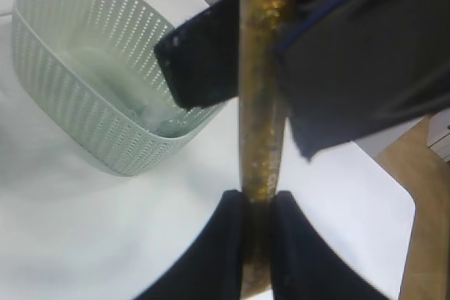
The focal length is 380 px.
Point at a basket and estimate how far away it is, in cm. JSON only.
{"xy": [83, 43], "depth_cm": 48.7}
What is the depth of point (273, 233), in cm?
10.2
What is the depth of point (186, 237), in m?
0.40
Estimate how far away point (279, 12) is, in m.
0.09
